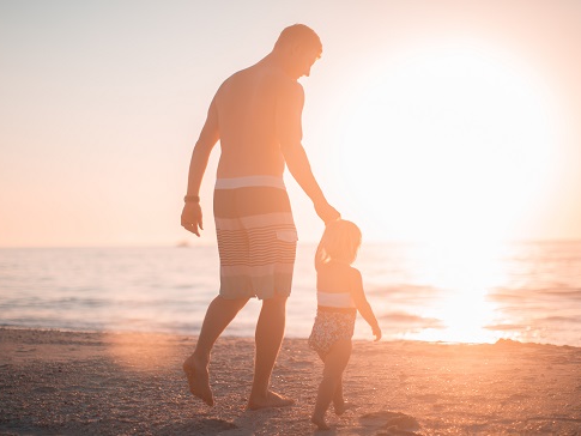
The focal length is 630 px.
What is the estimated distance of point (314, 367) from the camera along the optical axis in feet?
18.9

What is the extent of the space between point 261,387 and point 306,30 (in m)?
2.21

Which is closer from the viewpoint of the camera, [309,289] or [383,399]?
[383,399]

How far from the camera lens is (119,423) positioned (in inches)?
144

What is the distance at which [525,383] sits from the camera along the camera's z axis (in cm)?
452

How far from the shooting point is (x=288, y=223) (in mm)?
3760

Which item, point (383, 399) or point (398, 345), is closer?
point (383, 399)

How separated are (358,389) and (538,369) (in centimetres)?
170

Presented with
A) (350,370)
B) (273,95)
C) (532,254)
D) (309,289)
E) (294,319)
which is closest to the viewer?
(273,95)

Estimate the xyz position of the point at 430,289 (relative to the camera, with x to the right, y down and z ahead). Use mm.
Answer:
(5633, 2863, 25375)

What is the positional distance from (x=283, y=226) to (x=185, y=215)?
2.44 feet

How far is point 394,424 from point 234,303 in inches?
44.9

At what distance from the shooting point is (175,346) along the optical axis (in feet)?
24.5

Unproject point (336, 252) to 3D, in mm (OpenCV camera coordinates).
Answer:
(265, 199, 3685)

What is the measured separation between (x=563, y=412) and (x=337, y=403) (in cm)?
132

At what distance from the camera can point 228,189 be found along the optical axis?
3787 millimetres

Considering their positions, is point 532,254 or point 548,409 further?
point 532,254

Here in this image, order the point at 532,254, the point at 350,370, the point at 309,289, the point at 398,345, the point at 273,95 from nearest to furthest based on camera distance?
the point at 273,95
the point at 350,370
the point at 398,345
the point at 309,289
the point at 532,254

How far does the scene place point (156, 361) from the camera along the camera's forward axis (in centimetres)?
609

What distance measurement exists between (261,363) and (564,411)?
1.81m

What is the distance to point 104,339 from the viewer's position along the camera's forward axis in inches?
331

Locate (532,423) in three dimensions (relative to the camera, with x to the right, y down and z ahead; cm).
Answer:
(132, 112, 344)

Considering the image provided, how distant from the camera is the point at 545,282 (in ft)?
87.5
